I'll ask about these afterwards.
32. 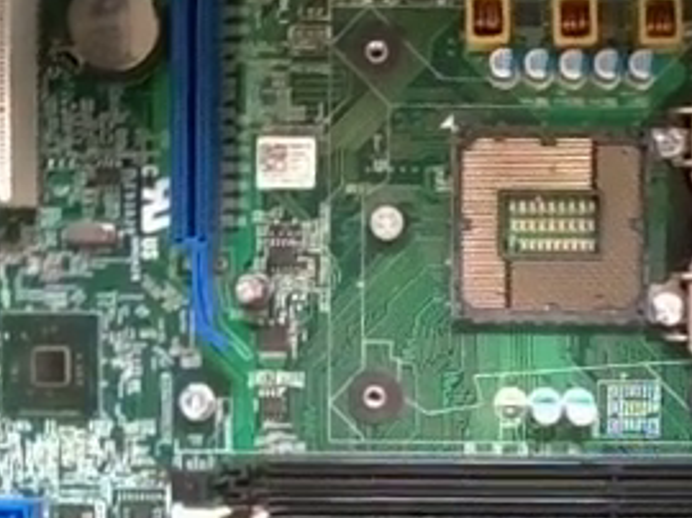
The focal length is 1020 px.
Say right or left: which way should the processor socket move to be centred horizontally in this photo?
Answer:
left
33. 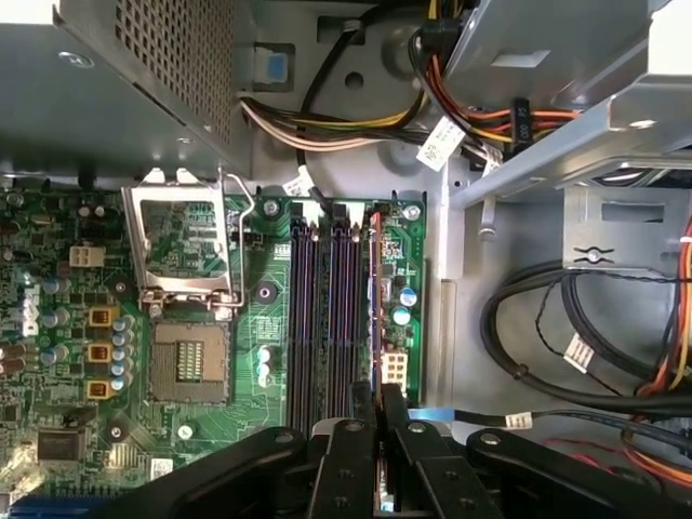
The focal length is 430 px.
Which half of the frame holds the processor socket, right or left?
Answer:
left
